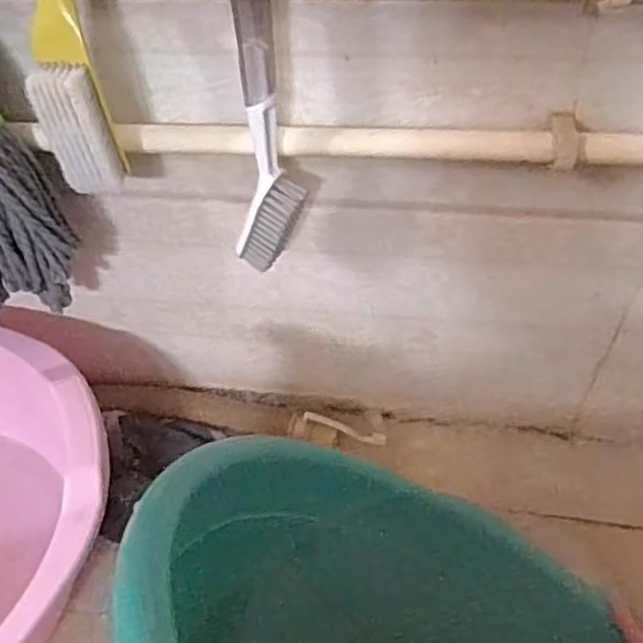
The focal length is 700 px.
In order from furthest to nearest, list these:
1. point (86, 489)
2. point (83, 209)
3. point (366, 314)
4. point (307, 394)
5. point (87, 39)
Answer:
point (307, 394) > point (366, 314) > point (83, 209) > point (86, 489) > point (87, 39)

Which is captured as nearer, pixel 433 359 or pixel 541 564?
pixel 541 564

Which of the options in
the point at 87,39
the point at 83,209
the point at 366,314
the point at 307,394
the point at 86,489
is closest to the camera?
the point at 87,39

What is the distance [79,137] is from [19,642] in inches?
13.17

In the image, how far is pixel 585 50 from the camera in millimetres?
440

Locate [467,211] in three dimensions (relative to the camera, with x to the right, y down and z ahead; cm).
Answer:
(11.1, -8.5, 54.7)

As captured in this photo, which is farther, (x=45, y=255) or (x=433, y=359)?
(x=433, y=359)

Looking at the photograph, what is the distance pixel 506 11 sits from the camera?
42.0cm

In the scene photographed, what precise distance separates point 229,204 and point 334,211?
3.42 inches

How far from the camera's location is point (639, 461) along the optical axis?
0.724m

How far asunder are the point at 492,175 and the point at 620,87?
0.316 feet

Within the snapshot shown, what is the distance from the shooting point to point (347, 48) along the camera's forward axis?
0.452 m

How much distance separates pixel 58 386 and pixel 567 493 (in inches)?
20.10

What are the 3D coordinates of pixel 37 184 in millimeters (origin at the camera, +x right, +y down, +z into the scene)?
(-203, -98, 486)

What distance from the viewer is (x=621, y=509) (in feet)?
2.371

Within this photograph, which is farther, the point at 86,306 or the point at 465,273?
the point at 86,306

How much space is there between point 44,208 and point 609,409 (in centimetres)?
55.8

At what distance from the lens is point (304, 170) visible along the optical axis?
1.751ft

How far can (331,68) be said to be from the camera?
46.3cm

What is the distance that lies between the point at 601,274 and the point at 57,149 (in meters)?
0.430

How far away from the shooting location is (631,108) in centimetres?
46.9

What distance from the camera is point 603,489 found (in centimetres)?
72.7

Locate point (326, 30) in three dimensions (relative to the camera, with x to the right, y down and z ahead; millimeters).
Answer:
(2, -184, 444)
